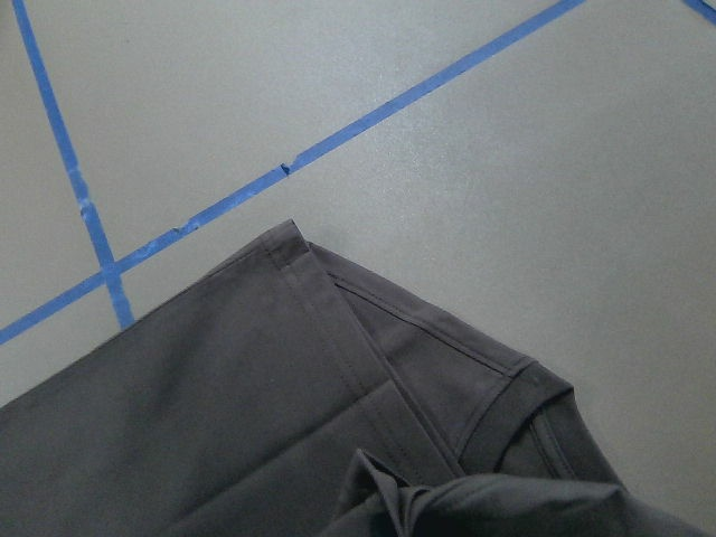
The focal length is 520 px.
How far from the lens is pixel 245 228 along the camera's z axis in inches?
12.53

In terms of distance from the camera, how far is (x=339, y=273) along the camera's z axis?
29.2 cm

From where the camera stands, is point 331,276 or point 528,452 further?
point 331,276

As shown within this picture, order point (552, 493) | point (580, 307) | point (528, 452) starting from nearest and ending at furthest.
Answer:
point (552, 493) → point (528, 452) → point (580, 307)

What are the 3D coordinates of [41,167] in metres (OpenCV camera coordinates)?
(-0.229, -0.072, 0.372)

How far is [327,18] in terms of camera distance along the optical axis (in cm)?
37.2

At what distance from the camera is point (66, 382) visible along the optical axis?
296 millimetres

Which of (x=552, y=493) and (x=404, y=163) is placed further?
(x=404, y=163)

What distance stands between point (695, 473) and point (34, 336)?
0.361 meters

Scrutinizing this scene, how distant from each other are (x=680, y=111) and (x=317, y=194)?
0.696ft

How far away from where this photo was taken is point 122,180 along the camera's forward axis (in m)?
0.352

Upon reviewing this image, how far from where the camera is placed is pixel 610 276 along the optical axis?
262mm

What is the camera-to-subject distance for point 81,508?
269 mm

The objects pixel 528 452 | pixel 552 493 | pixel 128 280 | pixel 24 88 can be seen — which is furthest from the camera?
pixel 24 88

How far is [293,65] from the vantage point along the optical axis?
36.1 cm

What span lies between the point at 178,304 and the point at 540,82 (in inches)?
10.05

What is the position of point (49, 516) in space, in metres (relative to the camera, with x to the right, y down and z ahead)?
(-0.162, 0.131, 0.270)

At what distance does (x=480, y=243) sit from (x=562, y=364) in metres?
0.075

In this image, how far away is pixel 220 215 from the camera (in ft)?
1.065

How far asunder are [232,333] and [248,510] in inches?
3.61

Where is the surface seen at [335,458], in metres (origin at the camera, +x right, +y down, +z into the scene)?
(-0.012, 0.094, 0.253)

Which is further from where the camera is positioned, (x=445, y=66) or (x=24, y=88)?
(x=24, y=88)

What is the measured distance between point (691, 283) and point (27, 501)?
36.1cm
